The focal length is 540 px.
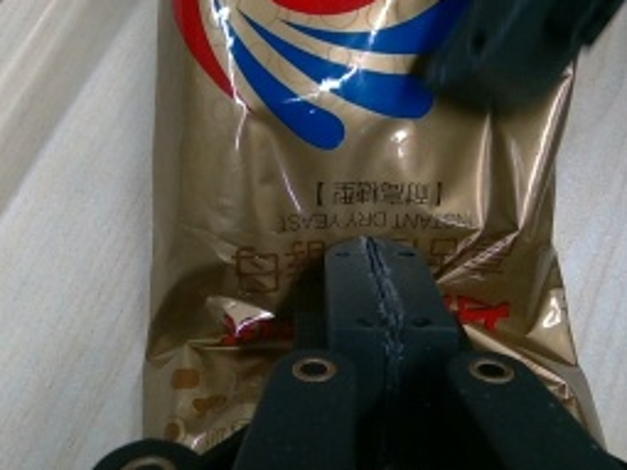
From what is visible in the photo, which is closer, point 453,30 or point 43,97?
point 453,30

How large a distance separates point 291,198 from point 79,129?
66mm

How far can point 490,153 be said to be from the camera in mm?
94

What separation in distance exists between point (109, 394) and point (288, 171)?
0.061 meters

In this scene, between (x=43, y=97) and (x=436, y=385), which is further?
(x=43, y=97)

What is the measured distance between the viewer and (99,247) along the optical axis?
12.0 cm

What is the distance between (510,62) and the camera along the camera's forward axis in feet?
0.266

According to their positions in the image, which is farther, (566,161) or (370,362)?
(566,161)

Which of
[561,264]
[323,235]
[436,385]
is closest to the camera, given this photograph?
[436,385]

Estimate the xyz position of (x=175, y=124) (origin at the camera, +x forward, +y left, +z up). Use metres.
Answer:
(0.092, 0.023, 0.019)

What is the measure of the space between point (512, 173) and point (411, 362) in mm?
42

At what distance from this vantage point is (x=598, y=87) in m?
0.139

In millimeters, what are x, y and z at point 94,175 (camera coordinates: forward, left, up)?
(125, 51, 14)

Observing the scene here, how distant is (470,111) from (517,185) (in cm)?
1.6

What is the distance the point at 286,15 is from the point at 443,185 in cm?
3.9

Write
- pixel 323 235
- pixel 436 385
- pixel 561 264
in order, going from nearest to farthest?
pixel 436 385
pixel 323 235
pixel 561 264

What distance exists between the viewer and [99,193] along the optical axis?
12.3 cm

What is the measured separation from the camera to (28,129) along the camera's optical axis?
0.417ft

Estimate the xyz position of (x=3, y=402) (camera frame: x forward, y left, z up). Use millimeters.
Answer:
(109, 64, -34)

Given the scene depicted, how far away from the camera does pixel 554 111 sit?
0.309 ft

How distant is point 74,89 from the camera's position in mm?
131

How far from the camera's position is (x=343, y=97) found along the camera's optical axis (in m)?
0.090

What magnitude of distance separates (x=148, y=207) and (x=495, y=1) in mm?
83
